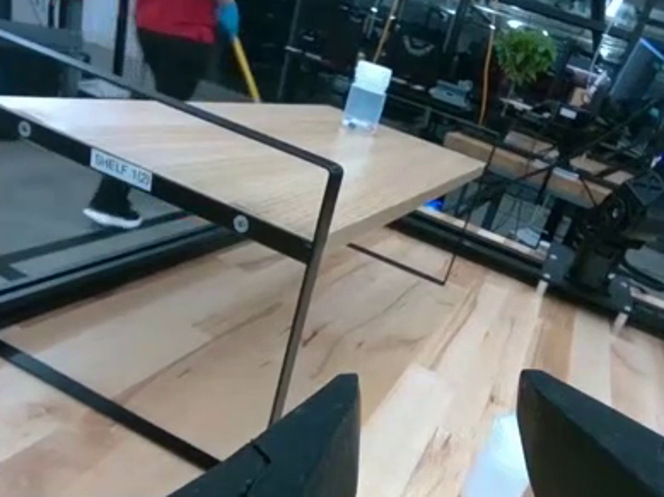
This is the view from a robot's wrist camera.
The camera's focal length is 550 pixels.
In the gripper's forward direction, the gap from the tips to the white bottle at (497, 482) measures 16.7 centimetres.
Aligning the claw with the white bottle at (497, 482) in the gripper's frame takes 5.2 centimetres right and 15.1 centimetres down.
